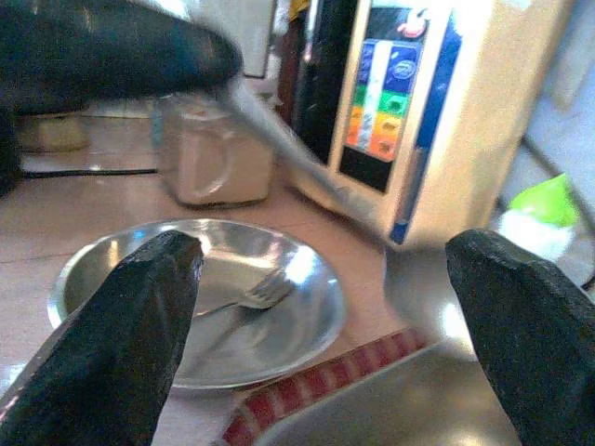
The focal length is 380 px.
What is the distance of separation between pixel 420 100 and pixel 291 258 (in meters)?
0.170

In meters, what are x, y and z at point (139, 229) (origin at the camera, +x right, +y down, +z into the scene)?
(-0.119, 0.009, 0.281)

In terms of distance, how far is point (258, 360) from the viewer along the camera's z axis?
229 mm

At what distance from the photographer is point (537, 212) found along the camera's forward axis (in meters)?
0.299

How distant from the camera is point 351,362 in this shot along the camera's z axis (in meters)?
0.244

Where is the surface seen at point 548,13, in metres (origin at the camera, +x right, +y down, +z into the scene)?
(0.203, -0.165, 0.296)

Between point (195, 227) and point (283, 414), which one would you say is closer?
point (283, 414)

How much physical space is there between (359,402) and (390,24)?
30.6 centimetres

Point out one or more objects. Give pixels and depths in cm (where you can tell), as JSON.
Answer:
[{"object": "metal spoon", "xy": [297, 153]}, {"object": "fork", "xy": [251, 293], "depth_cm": 28.4}]

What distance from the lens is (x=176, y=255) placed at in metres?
0.082

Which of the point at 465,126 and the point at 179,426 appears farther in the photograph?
the point at 465,126

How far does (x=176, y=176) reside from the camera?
0.400 m

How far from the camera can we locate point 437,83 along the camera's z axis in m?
0.296

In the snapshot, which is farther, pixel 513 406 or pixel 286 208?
pixel 286 208

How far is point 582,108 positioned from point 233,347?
38.3 cm

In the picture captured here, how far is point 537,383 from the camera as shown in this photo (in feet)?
0.219

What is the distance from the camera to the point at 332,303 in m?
0.247

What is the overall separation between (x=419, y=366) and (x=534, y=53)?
0.274m
